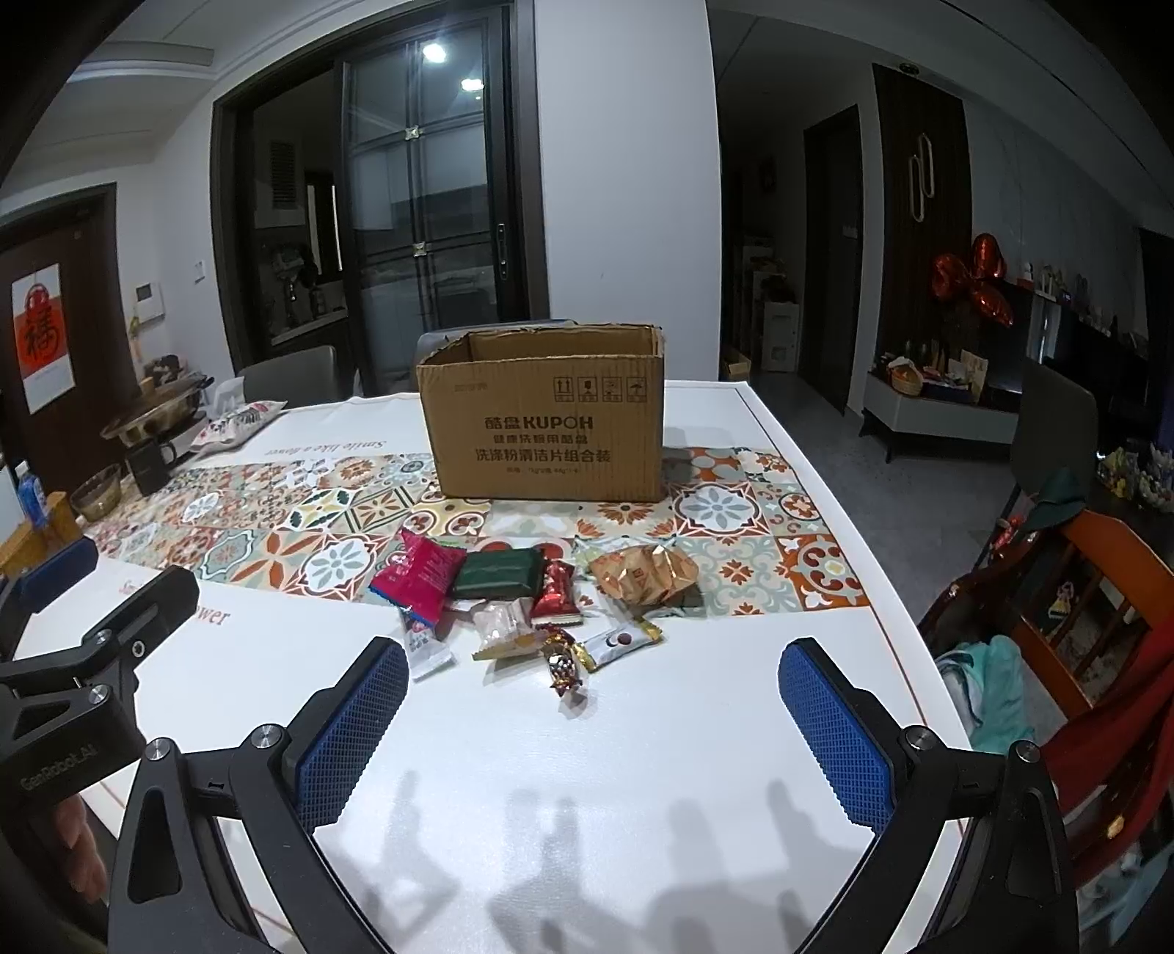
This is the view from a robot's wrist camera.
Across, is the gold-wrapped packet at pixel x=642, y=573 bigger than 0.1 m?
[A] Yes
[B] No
B
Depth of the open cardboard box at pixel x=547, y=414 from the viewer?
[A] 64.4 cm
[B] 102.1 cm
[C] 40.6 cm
C
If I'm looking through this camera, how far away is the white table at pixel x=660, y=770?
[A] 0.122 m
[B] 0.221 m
B
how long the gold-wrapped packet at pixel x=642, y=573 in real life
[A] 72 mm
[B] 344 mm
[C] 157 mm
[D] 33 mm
A
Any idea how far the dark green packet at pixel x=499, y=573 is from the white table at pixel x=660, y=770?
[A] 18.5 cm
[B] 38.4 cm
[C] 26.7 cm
A
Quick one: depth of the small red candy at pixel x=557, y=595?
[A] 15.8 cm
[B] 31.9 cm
B
